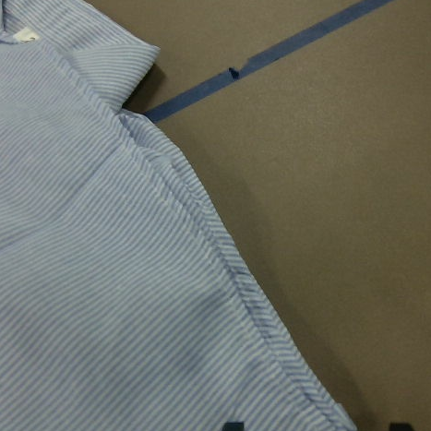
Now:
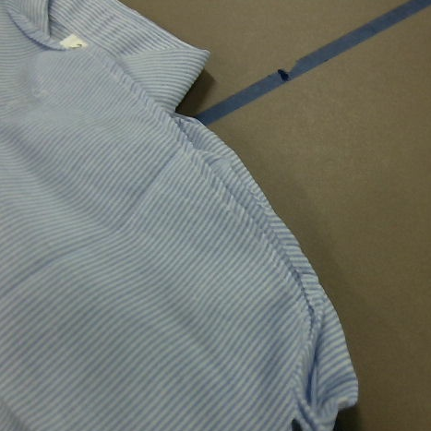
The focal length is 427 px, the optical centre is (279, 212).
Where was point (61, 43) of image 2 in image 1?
[14, 37]
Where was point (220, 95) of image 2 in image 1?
[169, 92]
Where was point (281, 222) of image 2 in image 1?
[219, 221]
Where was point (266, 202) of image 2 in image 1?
[206, 200]
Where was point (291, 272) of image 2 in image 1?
[226, 270]
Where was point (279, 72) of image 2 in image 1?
[229, 70]
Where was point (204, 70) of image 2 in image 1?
[155, 66]
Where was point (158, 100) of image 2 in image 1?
[103, 95]
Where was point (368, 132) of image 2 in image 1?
[314, 132]
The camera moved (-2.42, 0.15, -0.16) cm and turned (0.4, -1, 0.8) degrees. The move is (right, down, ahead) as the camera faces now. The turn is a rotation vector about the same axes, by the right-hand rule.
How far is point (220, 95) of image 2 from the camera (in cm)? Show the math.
Same point in image 1: (169, 92)
Lens distortion: small
With the camera's turn undone = (169, 92) rotated by (-0.4, 1, -0.8) degrees = (175, 97)
Shift in x = 175 - 220 = -45 px
Pixels from centre = 175 - 279 = -104 px
Depth = (focal length * move right - pixels from centre * move ahead) / shift = (427 * (-2.42) - (-104) * (-0.16)) / (-45) = (-1033.34 - 16.64) / (-45) = -1049.98 / (-45) = 23.3 cm
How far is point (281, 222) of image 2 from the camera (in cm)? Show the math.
Same point in image 1: (219, 221)
Lens distortion: small
With the camera's turn undone = (219, 221) rotated by (-0.4, 1, -0.8) degrees = (227, 225)
Shift in x = 227 - 281 = -54 px
Pixels from centre = 227 - 279 = -52 px
Depth = (focal length * move right - pixels from centre * move ahead) / shift = (427 * (-2.42) - (-52) * (-0.16)) / (-54) = (-1033.34 - 8.32) / (-54) = -1041.66 / (-54) = 19.3 cm
